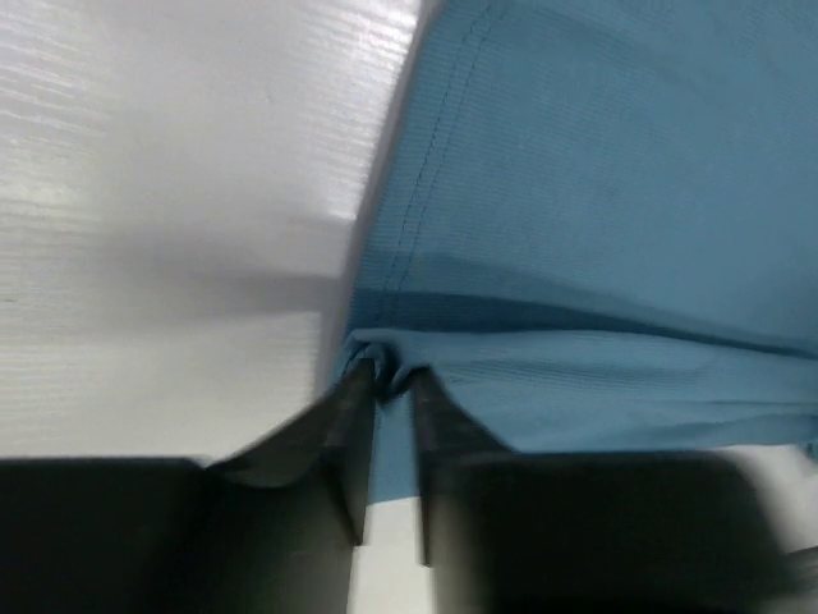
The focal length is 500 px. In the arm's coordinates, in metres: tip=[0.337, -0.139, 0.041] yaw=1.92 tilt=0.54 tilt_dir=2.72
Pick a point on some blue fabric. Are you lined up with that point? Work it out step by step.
Blue fabric: at (592, 243)
Spot straight below the gripper: (371, 336)
Offset right in the picture ≈ 0.091 m
Offset up in the picture ≈ 0.016 m
Picture right, in the arm's axes = (cos(yaw), sin(yaw)) = (cos(1.92), sin(1.92)) = (-0.342, 0.940)
Picture up, in the arm's axes = (-sin(yaw), cos(yaw)) = (-0.940, -0.342)
Move = offset right × picture right + offset up × picture up = 0.091 × (-0.342, 0.940) + 0.016 × (-0.940, -0.342) = (-0.046, 0.080) m
Goal = tip + move = (0.337, -0.139) + (-0.046, 0.080) = (0.291, -0.059) m
Distance to move = √((-0.046)² + 0.080²) = 0.092 m
Lined up (within 0.02 m)? 0.092 ≥ 0.02, so no
